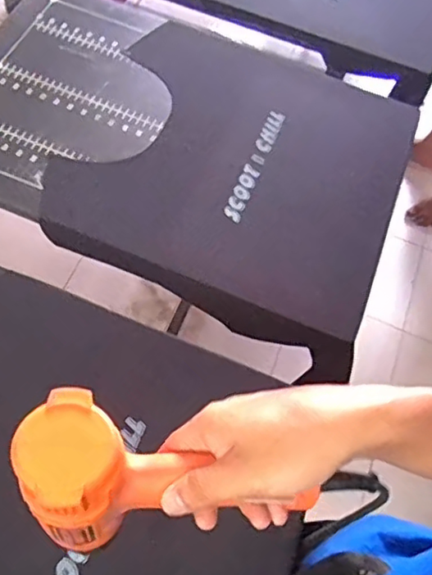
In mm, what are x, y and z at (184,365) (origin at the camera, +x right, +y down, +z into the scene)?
(-33, 82, 607)

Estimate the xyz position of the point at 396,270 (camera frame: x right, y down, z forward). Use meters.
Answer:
(0.541, -0.049, 1.813)

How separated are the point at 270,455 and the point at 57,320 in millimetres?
351

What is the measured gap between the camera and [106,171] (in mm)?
745

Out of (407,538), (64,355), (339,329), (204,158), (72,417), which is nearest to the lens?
(72,417)

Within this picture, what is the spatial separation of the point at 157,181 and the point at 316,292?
0.246 meters

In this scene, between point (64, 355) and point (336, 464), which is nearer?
point (336, 464)

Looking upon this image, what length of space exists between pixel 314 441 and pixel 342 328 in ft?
1.188

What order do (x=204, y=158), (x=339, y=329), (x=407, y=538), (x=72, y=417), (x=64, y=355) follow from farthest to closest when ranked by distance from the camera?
(x=204, y=158) → (x=339, y=329) → (x=64, y=355) → (x=407, y=538) → (x=72, y=417)

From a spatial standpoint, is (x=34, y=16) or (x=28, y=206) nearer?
(x=28, y=206)

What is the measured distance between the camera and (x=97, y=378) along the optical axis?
59.4cm

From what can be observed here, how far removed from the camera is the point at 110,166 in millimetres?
751

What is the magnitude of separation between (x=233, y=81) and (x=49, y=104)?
0.261 metres

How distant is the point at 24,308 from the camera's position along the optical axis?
2.012ft

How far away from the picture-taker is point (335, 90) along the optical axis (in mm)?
865

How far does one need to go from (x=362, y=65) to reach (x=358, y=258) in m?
0.376

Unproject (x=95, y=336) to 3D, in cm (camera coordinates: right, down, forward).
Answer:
(-12.8, 5.2, 60.8)

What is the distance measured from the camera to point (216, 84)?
0.842m

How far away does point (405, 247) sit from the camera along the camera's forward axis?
190.6 centimetres

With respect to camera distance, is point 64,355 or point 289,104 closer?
point 64,355

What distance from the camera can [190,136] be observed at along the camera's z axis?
0.800 metres

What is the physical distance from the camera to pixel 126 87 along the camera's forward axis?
0.817 meters

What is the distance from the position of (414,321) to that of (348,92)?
1.038 m
